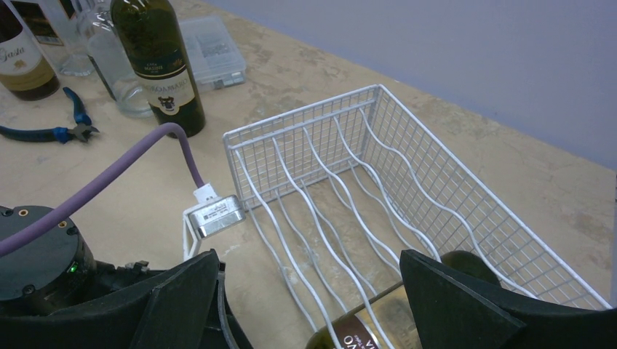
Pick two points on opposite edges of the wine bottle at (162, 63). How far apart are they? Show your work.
Physical size: about 7.1 cm
Edge pixels: (136, 74), (186, 54)
Size in the image = sqrt((186 - 136)^2 + (74 - 54)^2) = 54 px
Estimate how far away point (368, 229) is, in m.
0.421
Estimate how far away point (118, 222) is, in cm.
41.9
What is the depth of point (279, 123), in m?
0.537
